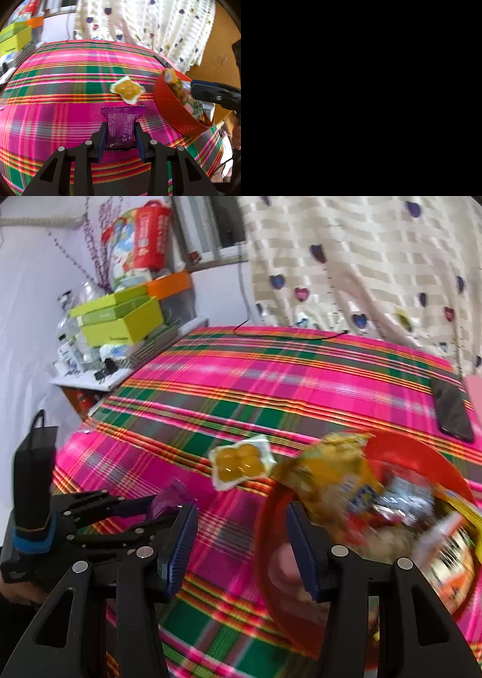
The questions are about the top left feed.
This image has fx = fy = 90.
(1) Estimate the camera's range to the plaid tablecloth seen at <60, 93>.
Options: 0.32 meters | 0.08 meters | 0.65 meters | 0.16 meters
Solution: 0.16 meters
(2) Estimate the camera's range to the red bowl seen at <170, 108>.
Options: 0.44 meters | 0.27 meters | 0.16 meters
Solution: 0.16 meters
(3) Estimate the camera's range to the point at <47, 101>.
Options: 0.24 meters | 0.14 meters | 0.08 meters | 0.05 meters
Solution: 0.14 meters
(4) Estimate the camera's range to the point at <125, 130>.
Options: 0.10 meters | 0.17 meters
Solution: 0.10 meters
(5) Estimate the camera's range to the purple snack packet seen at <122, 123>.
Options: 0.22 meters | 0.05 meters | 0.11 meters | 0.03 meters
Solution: 0.11 meters
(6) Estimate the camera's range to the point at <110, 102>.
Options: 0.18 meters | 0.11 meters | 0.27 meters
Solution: 0.18 meters
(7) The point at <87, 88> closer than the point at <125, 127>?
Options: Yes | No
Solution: No
